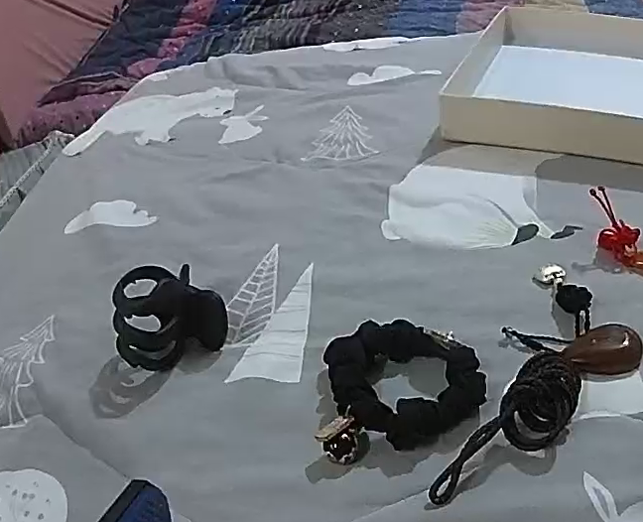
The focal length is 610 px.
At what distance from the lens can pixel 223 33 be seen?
5.021 ft

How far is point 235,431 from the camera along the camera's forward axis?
0.812 feet

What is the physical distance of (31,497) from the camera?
0.773 ft

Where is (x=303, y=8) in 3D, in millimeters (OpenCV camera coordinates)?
(-69, -712, 1636)

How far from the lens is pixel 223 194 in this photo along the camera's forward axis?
0.405m

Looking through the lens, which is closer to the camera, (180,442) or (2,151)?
(180,442)

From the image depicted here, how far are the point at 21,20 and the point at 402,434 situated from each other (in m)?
1.708

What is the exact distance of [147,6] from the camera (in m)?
1.718

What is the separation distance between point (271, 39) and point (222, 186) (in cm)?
111.8

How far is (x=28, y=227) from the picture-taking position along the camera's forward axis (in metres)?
0.429

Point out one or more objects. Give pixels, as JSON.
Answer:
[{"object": "black cord", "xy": [605, 349]}, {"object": "black scrunchie", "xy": [406, 392]}]

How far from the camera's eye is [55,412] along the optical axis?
273 mm

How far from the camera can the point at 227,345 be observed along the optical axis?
29.0 centimetres

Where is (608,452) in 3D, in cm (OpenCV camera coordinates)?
(10.7, 7.1, 20.4)

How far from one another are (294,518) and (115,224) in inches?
10.05

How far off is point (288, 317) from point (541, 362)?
125 mm

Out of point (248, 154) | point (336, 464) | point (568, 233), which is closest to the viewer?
point (336, 464)

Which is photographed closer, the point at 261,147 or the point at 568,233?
the point at 568,233
